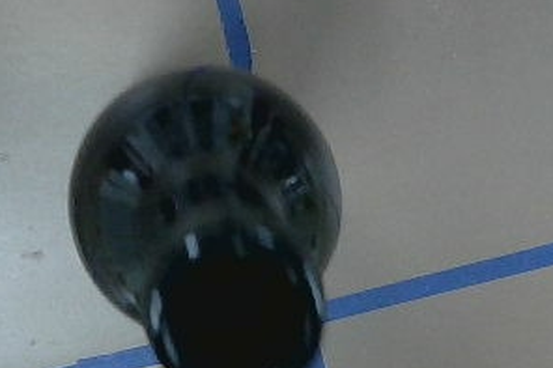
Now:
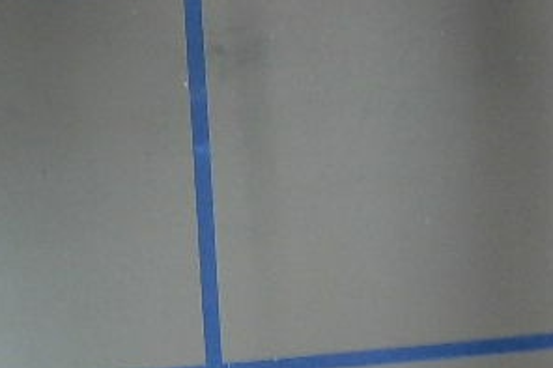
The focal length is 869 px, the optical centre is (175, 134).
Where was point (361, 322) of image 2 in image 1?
out of view
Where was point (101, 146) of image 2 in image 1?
out of view
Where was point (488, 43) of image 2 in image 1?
out of view
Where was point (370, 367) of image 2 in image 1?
out of view
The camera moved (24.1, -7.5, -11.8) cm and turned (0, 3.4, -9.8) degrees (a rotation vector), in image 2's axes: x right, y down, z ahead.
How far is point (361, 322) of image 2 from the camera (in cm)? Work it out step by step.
Same point in image 1: out of view, so can't triangulate
Depth by eye ≈ 52.9 cm
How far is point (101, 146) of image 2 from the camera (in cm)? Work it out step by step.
Same point in image 1: out of view, so can't triangulate
Depth by eye ≈ 50.5 cm
